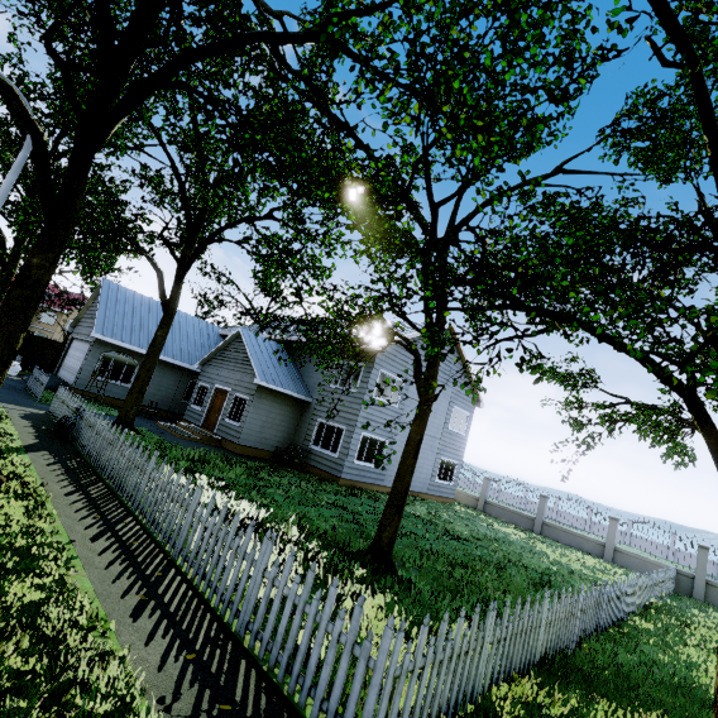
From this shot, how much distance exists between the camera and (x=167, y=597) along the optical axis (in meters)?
5.18

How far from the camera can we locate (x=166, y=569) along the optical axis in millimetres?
5863

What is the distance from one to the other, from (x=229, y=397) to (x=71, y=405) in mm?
7523

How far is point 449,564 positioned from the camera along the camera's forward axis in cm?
1024

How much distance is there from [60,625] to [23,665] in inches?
22.4

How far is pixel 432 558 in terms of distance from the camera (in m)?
9.84

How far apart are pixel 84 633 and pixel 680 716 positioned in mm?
8370

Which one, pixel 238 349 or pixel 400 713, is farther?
pixel 238 349

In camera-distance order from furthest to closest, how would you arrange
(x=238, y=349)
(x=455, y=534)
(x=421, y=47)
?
(x=238, y=349), (x=455, y=534), (x=421, y=47)

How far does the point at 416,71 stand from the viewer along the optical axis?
186 inches

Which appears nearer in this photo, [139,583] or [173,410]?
[139,583]

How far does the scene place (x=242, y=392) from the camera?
1931 centimetres

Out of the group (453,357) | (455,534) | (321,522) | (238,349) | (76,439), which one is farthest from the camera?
(453,357)

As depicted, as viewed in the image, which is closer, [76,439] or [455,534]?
[76,439]

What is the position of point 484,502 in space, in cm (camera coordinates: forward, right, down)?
(2488, 753, 860)

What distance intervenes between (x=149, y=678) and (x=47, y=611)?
1.35m

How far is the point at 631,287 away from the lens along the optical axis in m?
8.35

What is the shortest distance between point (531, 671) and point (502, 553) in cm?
814

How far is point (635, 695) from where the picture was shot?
248 inches

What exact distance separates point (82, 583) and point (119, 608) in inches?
26.3

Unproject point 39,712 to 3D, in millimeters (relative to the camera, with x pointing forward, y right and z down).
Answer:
(3120, -2403, 2650)

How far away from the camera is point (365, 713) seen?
364 centimetres

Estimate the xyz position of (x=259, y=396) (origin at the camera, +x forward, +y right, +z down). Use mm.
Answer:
(18753, -4622, 1711)
